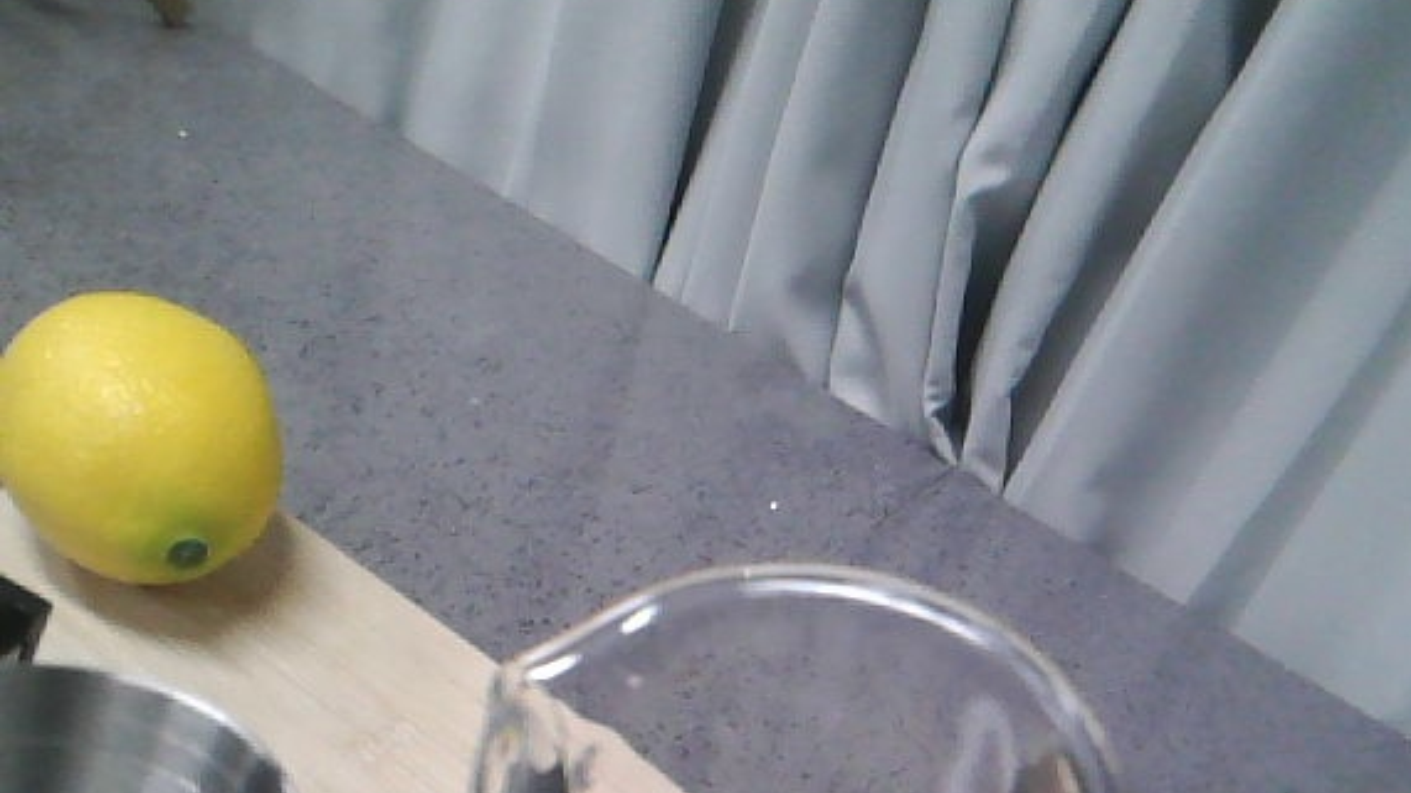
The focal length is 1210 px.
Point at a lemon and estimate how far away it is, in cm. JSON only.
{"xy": [139, 431], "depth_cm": 28.1}
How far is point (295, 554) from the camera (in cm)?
35.0
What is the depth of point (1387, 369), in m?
0.556
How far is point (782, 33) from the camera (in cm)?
59.1
